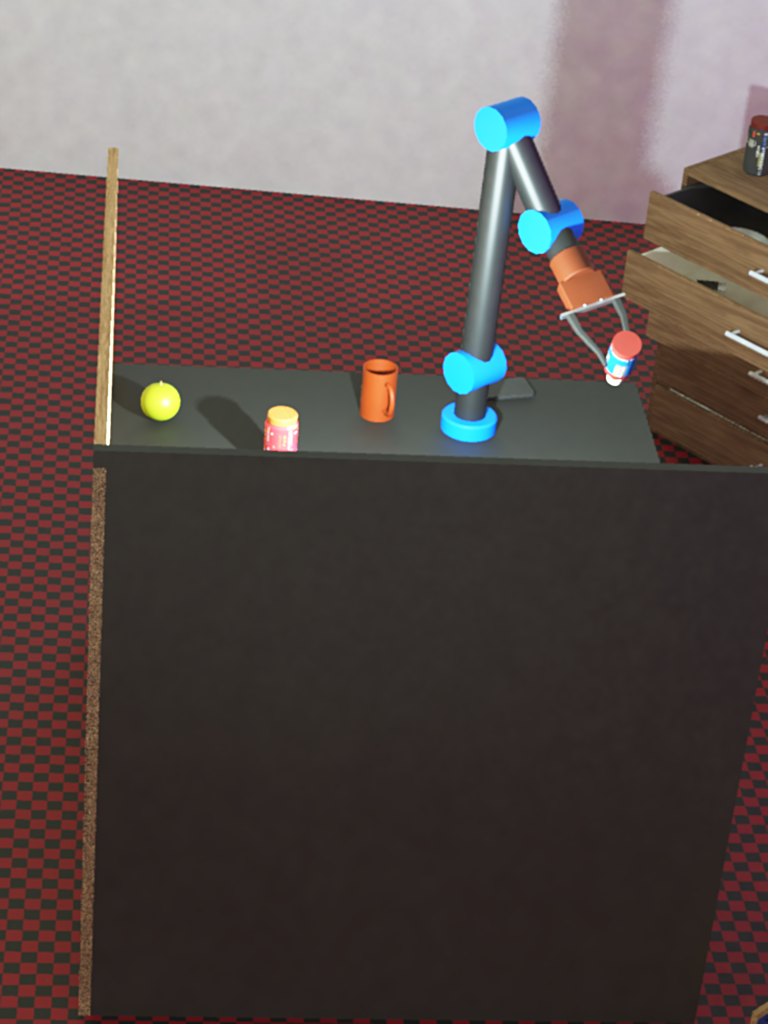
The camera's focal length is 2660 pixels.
What's the depth of the mug near (378,390) in this frame? Reply in plain English.
Around 5.21 m.
What's the depth of the bottle near (622,356) in this frame? Reply in plain English.
Around 4.82 m.
What's the depth of the surface at (359,354) in this frame? Reply in plain English.
Around 6.89 m.
What's the depth of the surface at (588,939) in this frame? Reply in plain English.
Around 4.68 m.
